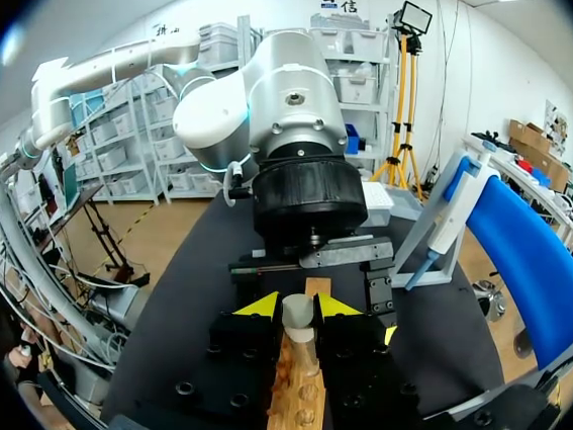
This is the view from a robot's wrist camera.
Give me the range from the camera to point 469,162. Report lengths in cm. About 15.8 cm.
From where the camera sits, does point 161,204 lie nearer than point 252,112? (Y/N) N.
How far does the camera sit from point 427,329 (cm)? About 26.8 cm.
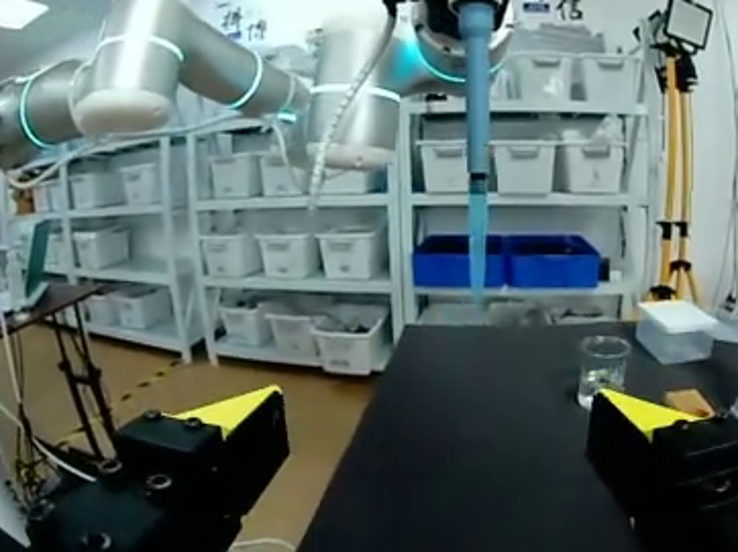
Give me the range from the camera to point 473,11. Report lengths in cm. About 16.0 cm.
From where the camera sits, does point 145,265 lie nearer than point 661,90? (Y/N) N.
How far does the camera sit from point 412,184 (cm)? About 195.8 cm.
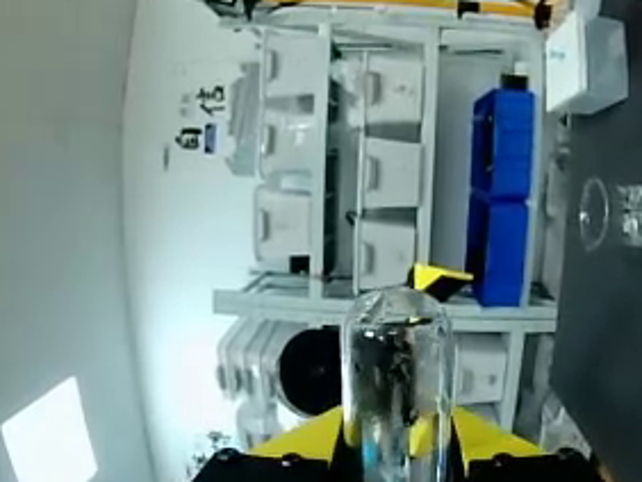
Give me the range from the camera to point 235,98. Report lengths in cm. About 242.2 cm.
From where the camera sits, does point 219,114 lie nearer than point 71,96? (Y/N) N.
How far does the camera sit from point 451,7 (cm)? About 156.5 cm.
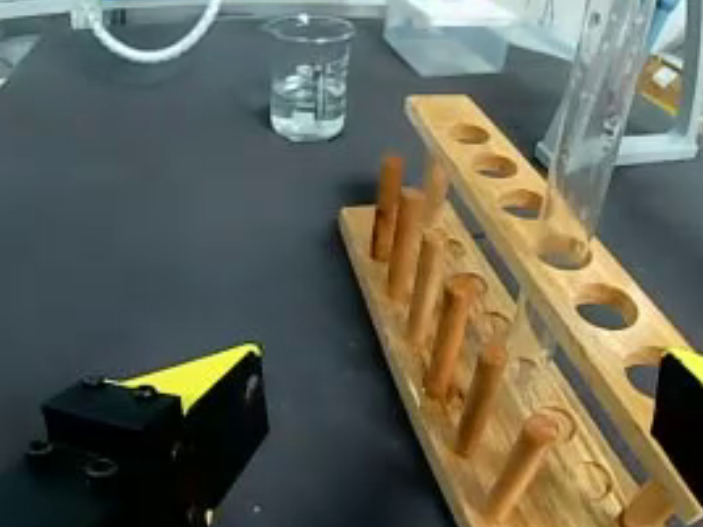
Give me the range from the camera to point 9,111. Report lengths in cm. About 43.0 cm.
From where the camera sits, does point 428,176 lie nearer than point 321,43? (Y/N) Y.
How far does the camera sit from point 93,187 (cm)? About 35.1 cm.
